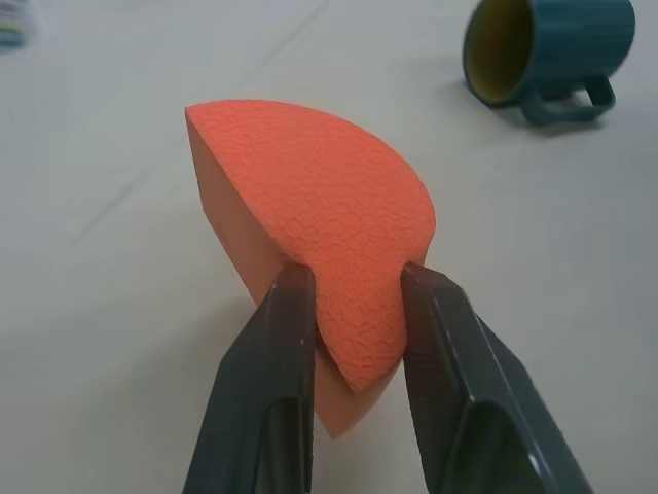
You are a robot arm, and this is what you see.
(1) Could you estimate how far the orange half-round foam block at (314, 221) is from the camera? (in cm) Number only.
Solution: 9.9
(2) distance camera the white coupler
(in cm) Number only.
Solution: White coupler not visible.
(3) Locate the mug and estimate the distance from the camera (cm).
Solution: (544, 51), 25.9 cm
